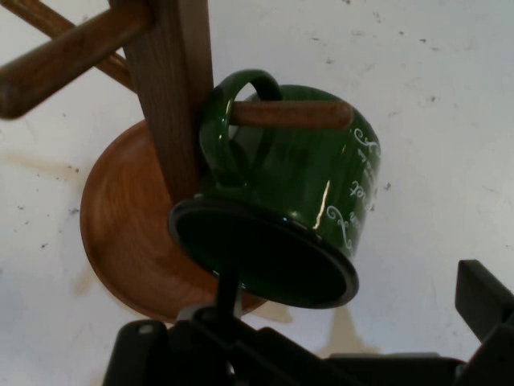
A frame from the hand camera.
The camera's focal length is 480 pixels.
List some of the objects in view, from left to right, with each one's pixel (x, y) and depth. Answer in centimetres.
1. wooden mug rack: [159, 50]; 15.3 cm
2. green enamel mug: [284, 209]; 18.8 cm

